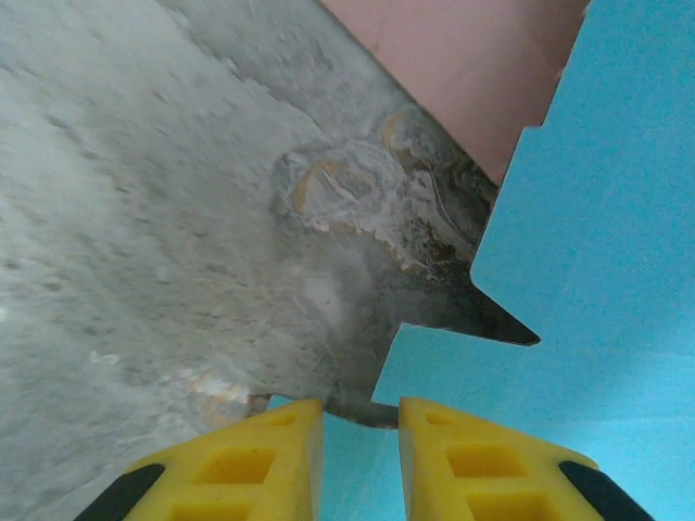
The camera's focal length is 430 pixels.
The depth of the spot at column 441, row 142 is 4.3 inches.
The distance from the camera to the spot at column 335, row 325 is 4.6 inches.
The image puts the spot at column 168, row 365 at a depth of 4.0 inches.
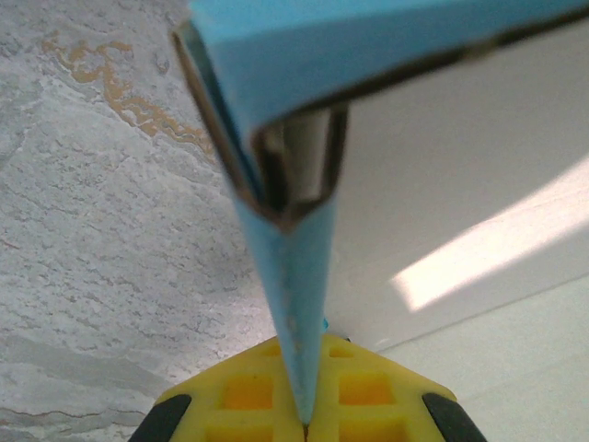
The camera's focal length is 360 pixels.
The depth of the spot at column 466, row 134 is 5.1 inches.
The distance from the camera to the spot at column 361, row 307 is 5.5 inches.
The image puts the spot at column 438, row 79 at a depth of 5.0 inches.
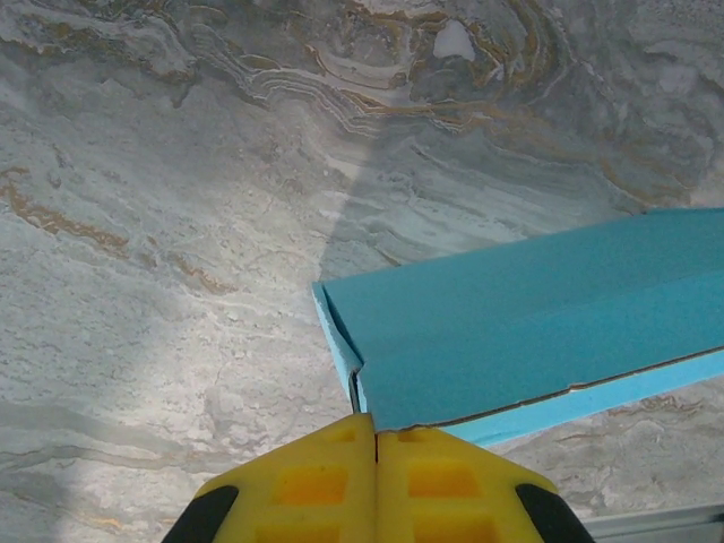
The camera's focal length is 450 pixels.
The depth of the spot at column 372, row 464 is 2.7 inches.
The distance from the camera to the spot at column 49, row 200 is 7.7 inches.
The image puts the spot at column 681, row 391 at a depth of 11.7 inches.
